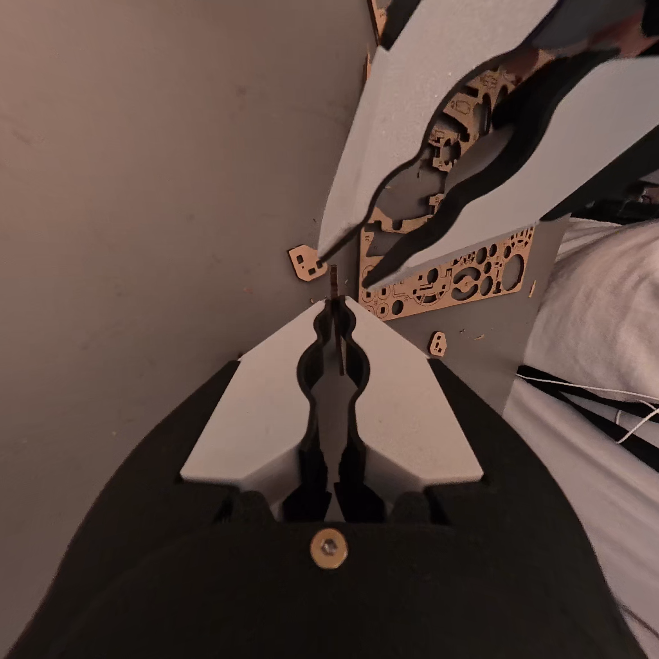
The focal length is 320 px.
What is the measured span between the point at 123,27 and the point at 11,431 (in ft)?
0.50

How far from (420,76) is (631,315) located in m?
0.27

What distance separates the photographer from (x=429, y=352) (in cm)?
24.2

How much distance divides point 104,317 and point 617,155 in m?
0.18

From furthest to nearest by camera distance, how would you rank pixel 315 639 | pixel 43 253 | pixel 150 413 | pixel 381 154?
pixel 150 413
pixel 43 253
pixel 381 154
pixel 315 639

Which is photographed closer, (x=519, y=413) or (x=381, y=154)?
(x=381, y=154)

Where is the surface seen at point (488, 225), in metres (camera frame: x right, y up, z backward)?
(0.052, 0.034, -0.100)

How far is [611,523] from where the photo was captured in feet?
0.79

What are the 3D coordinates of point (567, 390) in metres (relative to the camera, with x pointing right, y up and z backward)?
(0.216, -0.054, -0.279)

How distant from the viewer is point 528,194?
0.307 ft

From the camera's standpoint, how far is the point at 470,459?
0.219 feet

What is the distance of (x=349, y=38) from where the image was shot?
0.476 feet

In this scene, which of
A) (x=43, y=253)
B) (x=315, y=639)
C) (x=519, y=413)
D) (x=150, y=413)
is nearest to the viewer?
(x=315, y=639)

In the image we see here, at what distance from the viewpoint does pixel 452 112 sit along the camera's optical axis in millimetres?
180

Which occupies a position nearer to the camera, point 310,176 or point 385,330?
point 385,330

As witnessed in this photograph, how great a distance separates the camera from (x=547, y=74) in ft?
0.30

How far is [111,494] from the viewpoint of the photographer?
0.207ft

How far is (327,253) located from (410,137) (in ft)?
0.15

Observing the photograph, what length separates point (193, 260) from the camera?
14.1cm

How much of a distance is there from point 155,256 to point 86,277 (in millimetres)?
25

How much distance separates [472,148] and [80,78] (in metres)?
0.15

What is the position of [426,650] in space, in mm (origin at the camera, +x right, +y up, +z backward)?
(13, -41, -40)

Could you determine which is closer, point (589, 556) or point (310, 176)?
point (589, 556)
